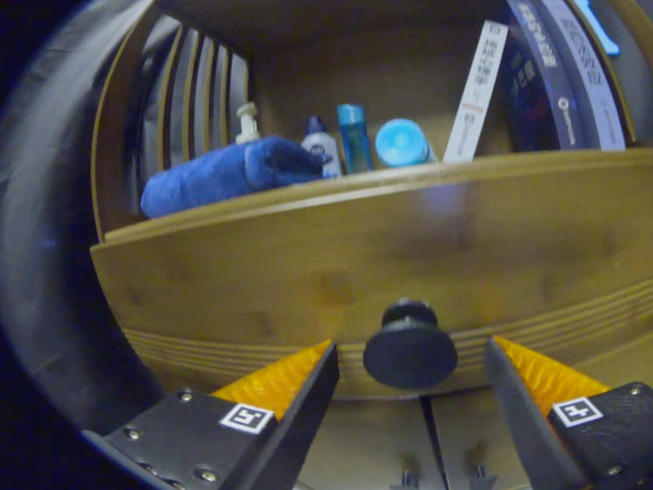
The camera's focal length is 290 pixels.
The camera depth at point x=369, y=122 is 53.0 cm.
The camera's distance to point x=297, y=293 comes out to 14.4 cm.
The depth of point x=531, y=231 is 10.6 cm.
The distance between the lens and point x=513, y=403 is 7.9 cm.
The camera depth at point x=608, y=315 is 10.6 cm.
The camera's distance to point x=477, y=276 comes out to 12.0 cm.
The distance between the lens and point x=615, y=306 is 10.3 cm.
